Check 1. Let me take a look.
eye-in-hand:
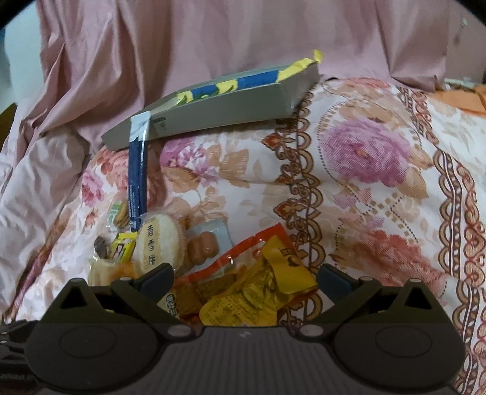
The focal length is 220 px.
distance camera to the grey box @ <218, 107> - 0.220 meters
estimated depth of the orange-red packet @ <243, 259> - 0.215 meters
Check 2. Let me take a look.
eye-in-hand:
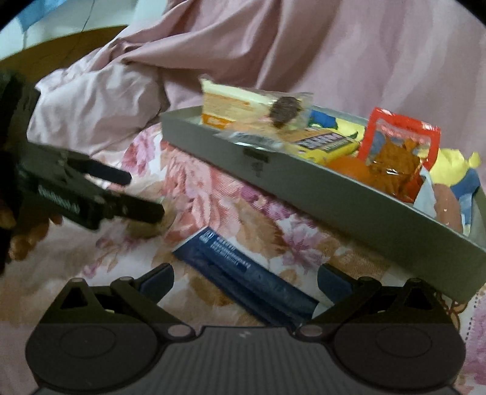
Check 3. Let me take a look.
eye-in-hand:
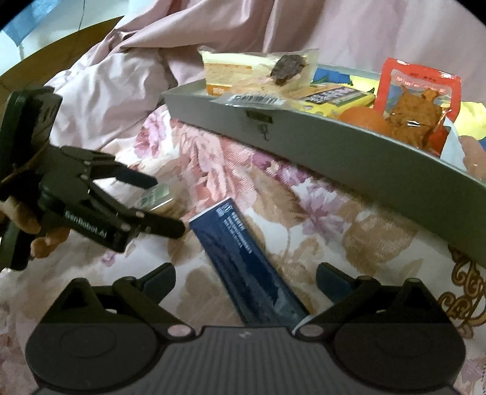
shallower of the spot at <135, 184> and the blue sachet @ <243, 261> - the blue sachet @ <243, 261>
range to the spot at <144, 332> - 0.051 meters
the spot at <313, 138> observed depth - 0.111 meters
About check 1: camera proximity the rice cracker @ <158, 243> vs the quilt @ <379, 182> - the quilt
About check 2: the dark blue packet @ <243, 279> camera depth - 0.170 meters
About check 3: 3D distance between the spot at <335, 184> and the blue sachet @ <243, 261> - 0.084 meters
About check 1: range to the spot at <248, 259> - 0.211 meters
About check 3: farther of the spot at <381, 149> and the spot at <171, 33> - the spot at <171, 33>
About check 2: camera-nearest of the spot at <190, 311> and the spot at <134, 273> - the spot at <190, 311>
